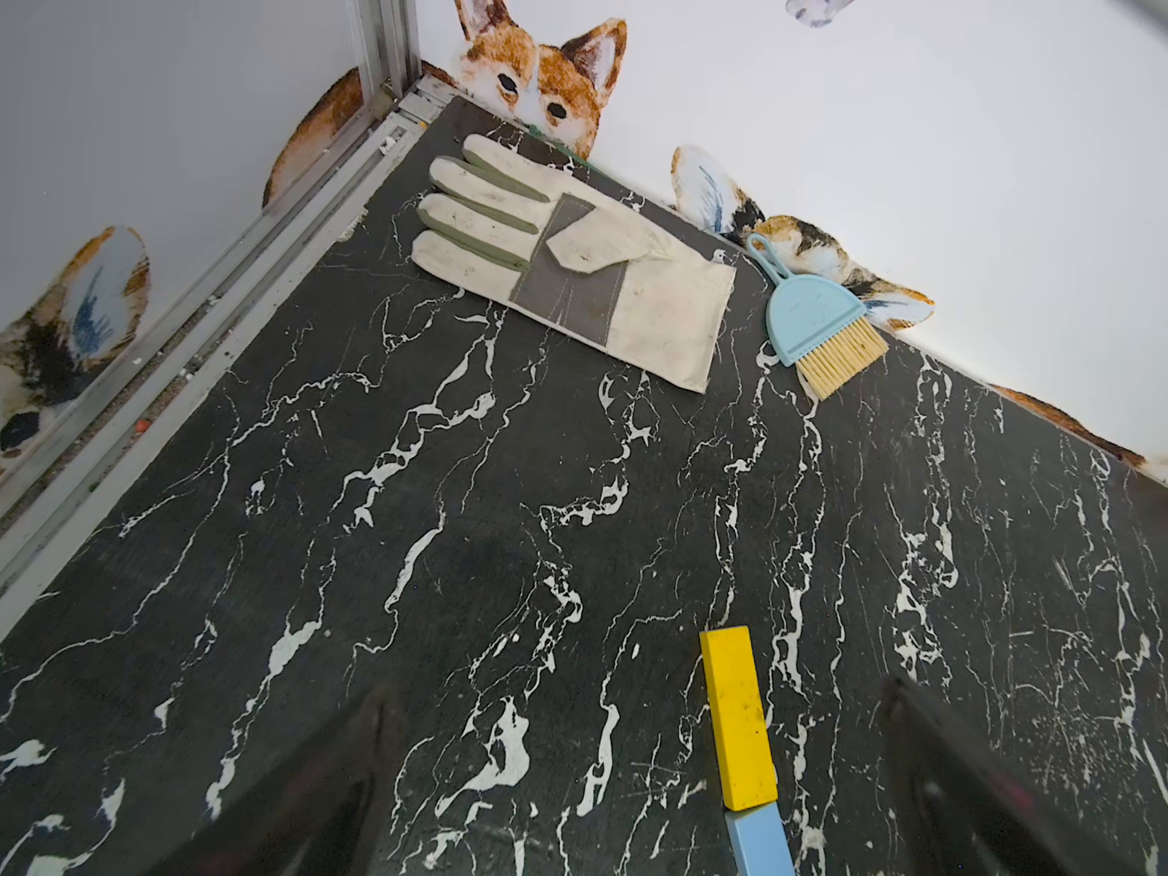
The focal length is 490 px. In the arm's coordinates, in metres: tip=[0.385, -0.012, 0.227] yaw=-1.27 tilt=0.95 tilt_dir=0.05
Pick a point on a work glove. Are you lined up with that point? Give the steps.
Work glove: at (525, 235)
Spot straight below the gripper: (522, 684)
Offset right in the image ≈ -0.028 m
Offset up in the image ≈ 0.299 m
Image right, in the arm's axes = (cos(yaw), sin(yaw)) = (cos(-1.27), sin(-1.27)) = (0.296, -0.955)
Image up, in the arm's axes = (-sin(yaw), cos(yaw)) = (0.955, 0.296)
Move = offset right × image right + offset up × image up = -0.028 × (0.296, -0.955) + 0.299 × (0.955, 0.296) = (0.277, 0.115) m
Goal = tip + move = (0.385, -0.012) + (0.277, 0.115) = (0.662, 0.103) m
Length of the move = √(0.277² + 0.115²) = 0.300 m
Lined up (within 0.02 m)? 0.300 ≥ 0.02, so no
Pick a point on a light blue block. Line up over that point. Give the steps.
Light blue block: at (755, 828)
Spot straight below the gripper: (522, 684)
Offset right in the image ≈ 0.133 m
Offset up in the image ≈ -0.070 m
Image right, in the arm's axes = (cos(yaw), sin(yaw)) = (cos(-1.27), sin(-1.27)) = (0.296, -0.955)
Image up, in the arm's axes = (-sin(yaw), cos(yaw)) = (0.955, 0.296)
Move = offset right × image right + offset up × image up = 0.133 × (0.296, -0.955) + (-0.070) × (0.955, 0.296) = (-0.027, -0.148) m
Goal = tip + move = (0.385, -0.012) + (-0.027, -0.148) = (0.358, -0.160) m
Length of the move = √((-0.027)² + (-0.148)²) = 0.150 m
Lined up before moving (within 0.02 m)? 0.150 ≥ 0.02, so no
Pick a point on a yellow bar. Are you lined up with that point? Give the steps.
Yellow bar: at (730, 670)
Spot straight below the gripper: (522, 684)
Offset right in the image ≈ 0.124 m
Offset up in the image ≈ 0.005 m
Image right, in the arm's axes = (cos(yaw), sin(yaw)) = (cos(-1.27), sin(-1.27)) = (0.296, -0.955)
Image up, in the arm's axes = (-sin(yaw), cos(yaw)) = (0.955, 0.296)
Move = offset right × image right + offset up × image up = 0.124 × (0.296, -0.955) + 0.005 × (0.955, 0.296) = (0.041, -0.117) m
Goal = tip + move = (0.385, -0.012) + (0.041, -0.117) = (0.426, -0.129) m
Length of the move = √(0.041² + (-0.117)²) = 0.124 m
Lined up (within 0.02 m)? 0.124 ≥ 0.02, so no
